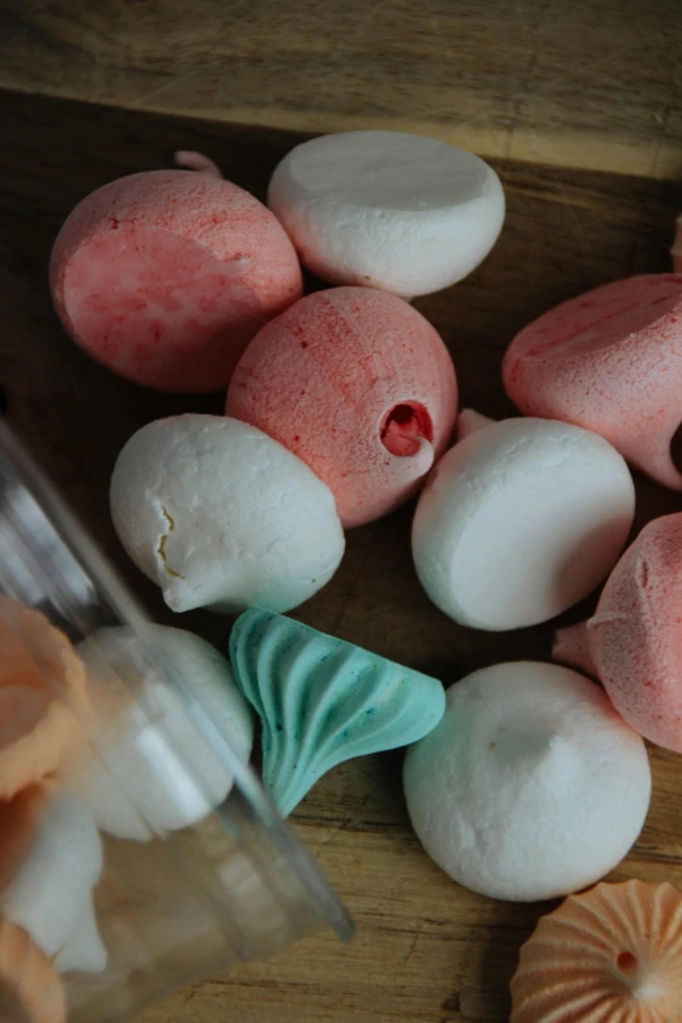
How far is the teal meringue cookie seen at 324,699 from where the picture was taken? A rough figure will do. Reply in plain English.
=> 23 centimeters, roughly.
What's the camera's distance to the meringue with hole seen at 352,395? A rough figure will do. Reply in plain English.
=> Close to 24 centimeters.
please estimate depth for the point at 356,299
A rough figure will do. Reply in plain English.
=> Somewhere near 25 centimeters.
Tell me how far into the scene the meringue cookie seen at 170,277 sits, measured from the camera. A rough figure will do. Reply in plain English.
=> It's 25 centimeters away.
Depth to the white meringue cookie seen at 527,784, please. A rough figure will do. Reply in plain English.
=> Looks like 24 centimeters.
Depth estimate for the point at 511,634, please. A rough figure will do. Reply in plain English.
=> I'd estimate 26 centimeters.
Check whether the distance from the camera to the point at 314,480 exceeds 20 centimeters.
=> yes
What distance is the point at 638,461 from the camera at? A rough figure will do. Reply in plain English.
=> Close to 26 centimeters.
